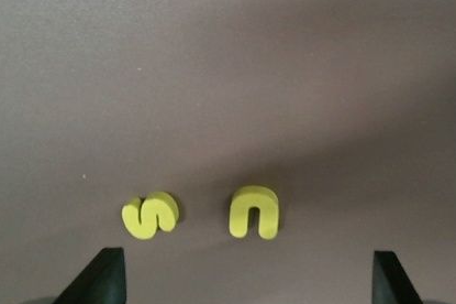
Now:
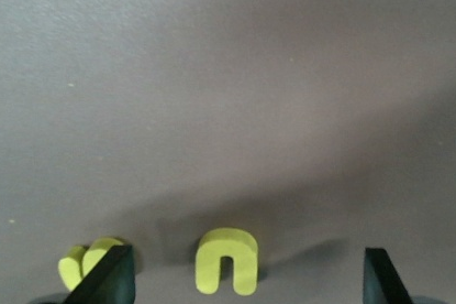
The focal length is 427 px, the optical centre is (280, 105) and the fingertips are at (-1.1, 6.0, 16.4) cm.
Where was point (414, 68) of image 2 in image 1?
[404, 64]
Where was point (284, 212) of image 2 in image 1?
[301, 172]
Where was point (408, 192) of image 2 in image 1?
[399, 161]
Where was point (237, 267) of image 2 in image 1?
[262, 216]
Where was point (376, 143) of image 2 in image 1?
[374, 121]
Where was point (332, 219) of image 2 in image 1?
[339, 180]
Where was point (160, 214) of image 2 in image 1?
[203, 172]
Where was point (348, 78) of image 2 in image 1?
[354, 70]
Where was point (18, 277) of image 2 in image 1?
[87, 221]
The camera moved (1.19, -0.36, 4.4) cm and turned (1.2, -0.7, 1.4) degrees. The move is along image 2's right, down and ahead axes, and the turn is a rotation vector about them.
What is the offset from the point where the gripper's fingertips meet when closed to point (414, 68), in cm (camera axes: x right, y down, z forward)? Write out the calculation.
Same point in image 1: (404, 64)
Lens distortion: small
Without the rotation = (404, 64) rotated by (-1.2, 0.7, -1.4) degrees = (409, 70)
Parallax in x = 409 − 414 = -5 px, too small to triangulate
Estimated depth ≈ 14.6 cm
Right of the camera = (x − centre x) × depth ÷ focal length = (414 − 280) × 14.6 ÷ 427 = 4.6 cm
Down from the camera = (y − centre y) × depth ÷ focal length = (68 − 105) × 14.6 ÷ 427 = -1.3 cm
Offset = (right, down, depth) − fingertips = (4.6, -1.3, 14.6) − (-1.1, 6.0, 16.4) = (5.7, -7.3, -1.8) cm
Between the fingers? no
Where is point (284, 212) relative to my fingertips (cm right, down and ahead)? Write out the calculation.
Same point in image 1: (301, 172)
Lens distortion: small
Without the rotation = (301, 172) rotated by (-1.2, 0.7, -1.4) degrees = (308, 181)
Parallax in y = 181 − 212 = -31 px
Pixels from centre = 181 − 105 = 76 px
Depth = (focal length × move down − pixels from centre × move ahead) ÷ parallax = (427 × (-0.36) − 76 × 4.4) ÷ (-31) = (-153.72 − 334.4) ÷ (-31) = -488.12 ÷ (-31) = 15.7 cm
Right of the camera = (x − centre x) × depth ÷ focal length = (284 − 280) × 15.7 ÷ 427 = 0.1 cm
Down from the camera = (y − centre y) × depth ÷ focal length = (212 − 105) × 15.7 ÷ 427 = 3.9 cm
Offset = (right, down, depth) − fingertips = (0.1, 3.9, 15.7) − (-1.1, 6.0, 16.4) = (1.2, -2.1, -0.7) cm
Between the fingers? no
